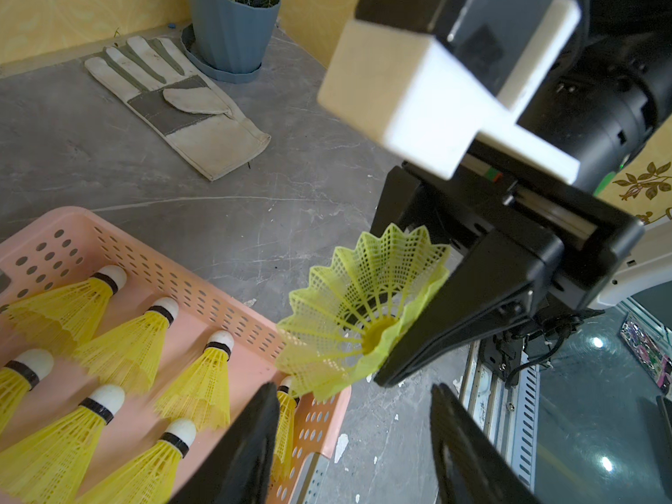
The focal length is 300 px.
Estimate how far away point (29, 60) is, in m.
0.40
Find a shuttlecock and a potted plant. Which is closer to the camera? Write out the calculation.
Shuttlecock: at (37, 470), depth ~ 20.0 cm
Potted plant: at (234, 5), depth ~ 41.6 cm
Compare the depths: 20.0 < 41.6
Closer to the camera: shuttlecock
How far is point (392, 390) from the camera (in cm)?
37.9
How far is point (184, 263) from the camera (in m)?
0.34
